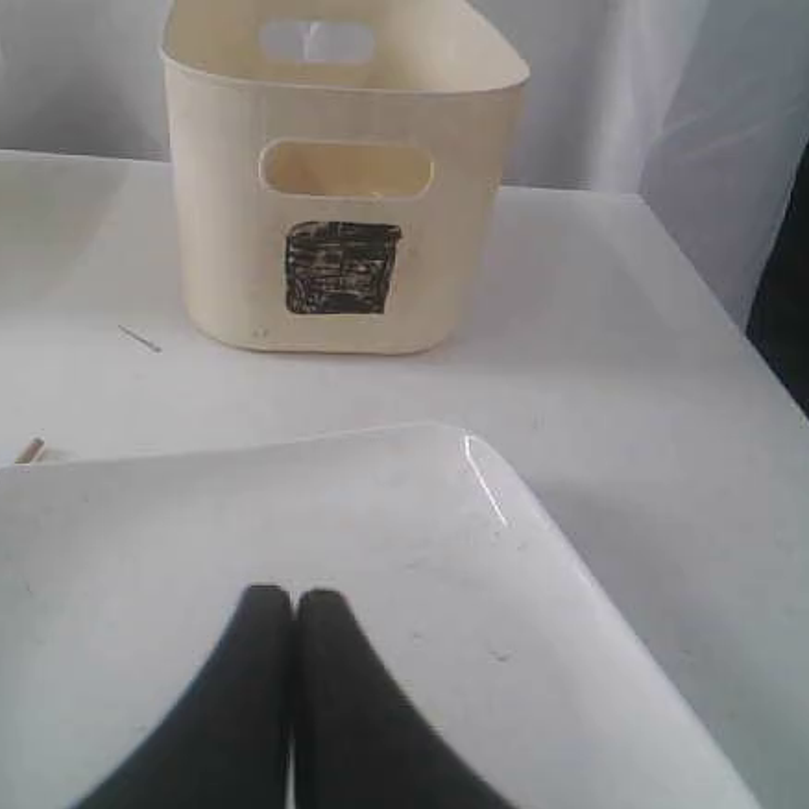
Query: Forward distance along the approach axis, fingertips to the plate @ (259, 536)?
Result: 9.2 inches
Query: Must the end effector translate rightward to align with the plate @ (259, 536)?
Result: nope
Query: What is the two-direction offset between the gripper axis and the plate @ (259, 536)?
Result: 0.4 inches left, 4.4 inches down
